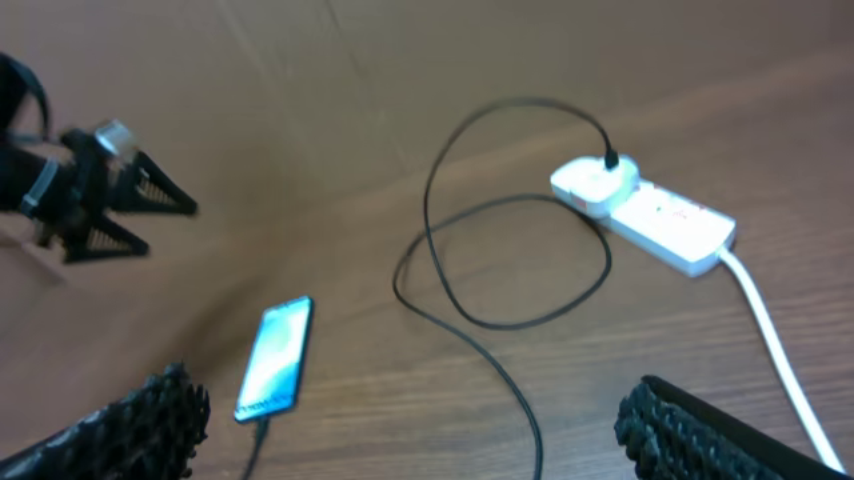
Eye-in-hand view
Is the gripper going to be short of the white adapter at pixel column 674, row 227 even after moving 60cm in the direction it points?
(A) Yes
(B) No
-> (B) No
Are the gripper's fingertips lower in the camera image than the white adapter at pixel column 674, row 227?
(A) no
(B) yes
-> (B) yes
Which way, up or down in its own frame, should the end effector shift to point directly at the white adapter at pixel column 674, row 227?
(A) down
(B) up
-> (A) down
